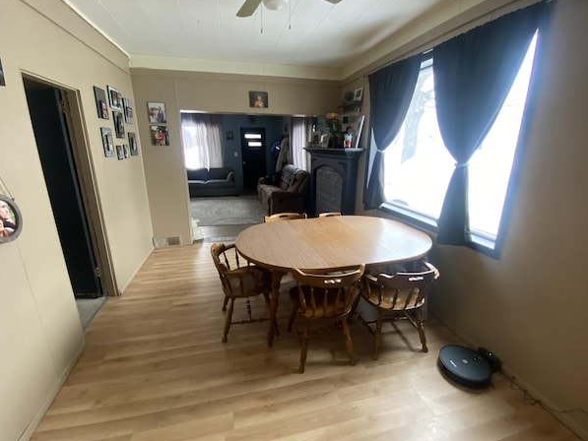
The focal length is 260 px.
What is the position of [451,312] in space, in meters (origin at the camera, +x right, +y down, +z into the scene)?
(1.31, 0.77, 2.19)

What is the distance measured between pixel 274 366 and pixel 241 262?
5.63 feet

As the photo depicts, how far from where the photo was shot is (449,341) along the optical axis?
81.9 inches

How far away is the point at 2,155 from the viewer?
136cm

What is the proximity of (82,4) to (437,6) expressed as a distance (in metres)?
2.88

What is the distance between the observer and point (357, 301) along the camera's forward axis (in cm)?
214

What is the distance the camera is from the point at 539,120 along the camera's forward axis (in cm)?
149

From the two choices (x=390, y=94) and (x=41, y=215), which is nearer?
(x=41, y=215)

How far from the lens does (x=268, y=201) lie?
5.49 metres

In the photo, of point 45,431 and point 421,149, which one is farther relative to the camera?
point 421,149

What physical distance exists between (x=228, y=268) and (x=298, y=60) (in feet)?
9.88

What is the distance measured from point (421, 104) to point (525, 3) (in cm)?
108

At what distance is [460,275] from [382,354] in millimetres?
883

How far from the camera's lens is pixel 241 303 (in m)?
2.57

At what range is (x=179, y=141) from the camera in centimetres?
362

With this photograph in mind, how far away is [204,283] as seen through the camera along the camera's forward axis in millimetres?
2887

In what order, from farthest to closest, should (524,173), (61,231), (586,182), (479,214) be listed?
(61,231), (479,214), (524,173), (586,182)

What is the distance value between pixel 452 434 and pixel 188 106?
13.7ft

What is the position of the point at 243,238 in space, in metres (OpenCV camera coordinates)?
(-0.42, 0.15, 2.11)

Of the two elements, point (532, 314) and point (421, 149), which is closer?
point (532, 314)

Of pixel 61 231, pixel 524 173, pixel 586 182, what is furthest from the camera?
pixel 61 231

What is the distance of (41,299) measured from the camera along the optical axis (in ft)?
5.13

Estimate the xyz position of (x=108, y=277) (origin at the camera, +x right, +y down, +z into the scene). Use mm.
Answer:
(-1886, 574, 2599)
